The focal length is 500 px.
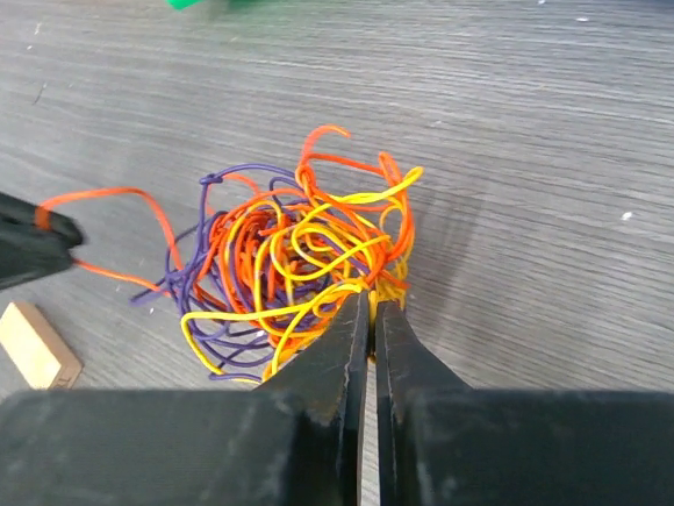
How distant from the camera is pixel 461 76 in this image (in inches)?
9.13

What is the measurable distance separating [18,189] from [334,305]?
13.32 inches

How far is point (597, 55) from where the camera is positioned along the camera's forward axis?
0.201 metres

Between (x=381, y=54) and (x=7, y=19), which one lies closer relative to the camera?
(x=381, y=54)

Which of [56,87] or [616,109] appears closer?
[616,109]

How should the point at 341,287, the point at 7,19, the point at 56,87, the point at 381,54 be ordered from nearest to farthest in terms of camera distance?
the point at 341,287 < the point at 381,54 < the point at 56,87 < the point at 7,19

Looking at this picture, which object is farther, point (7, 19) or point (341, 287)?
point (7, 19)

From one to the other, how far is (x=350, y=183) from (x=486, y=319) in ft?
0.313

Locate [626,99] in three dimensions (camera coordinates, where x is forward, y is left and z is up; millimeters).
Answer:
(191, -117, 62)

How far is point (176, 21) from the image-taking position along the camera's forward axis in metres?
0.353

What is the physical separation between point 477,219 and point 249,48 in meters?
0.185

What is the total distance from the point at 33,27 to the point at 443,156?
1.346ft

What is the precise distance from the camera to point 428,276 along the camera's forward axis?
0.714ft

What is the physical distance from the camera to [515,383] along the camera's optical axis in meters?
0.189

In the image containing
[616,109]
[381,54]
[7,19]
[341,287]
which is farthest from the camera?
[7,19]

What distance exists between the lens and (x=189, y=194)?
0.305 meters

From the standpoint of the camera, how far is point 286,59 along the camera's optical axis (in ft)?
0.957

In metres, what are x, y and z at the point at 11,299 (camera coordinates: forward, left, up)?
(0.373, 0.229, -0.033)

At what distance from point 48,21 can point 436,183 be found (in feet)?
1.298

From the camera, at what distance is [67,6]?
431 mm

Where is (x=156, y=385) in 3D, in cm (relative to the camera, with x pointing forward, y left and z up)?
(28.4, 9.8, -7.3)

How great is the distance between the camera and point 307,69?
0.282 metres

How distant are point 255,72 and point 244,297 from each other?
0.544 ft
